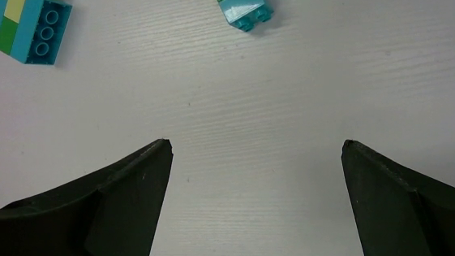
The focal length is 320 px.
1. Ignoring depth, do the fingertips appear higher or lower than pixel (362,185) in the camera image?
Higher.
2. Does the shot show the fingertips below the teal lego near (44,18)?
Yes.
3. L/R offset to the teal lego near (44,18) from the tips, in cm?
left: 19.3
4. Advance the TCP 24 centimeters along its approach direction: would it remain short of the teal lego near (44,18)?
No.
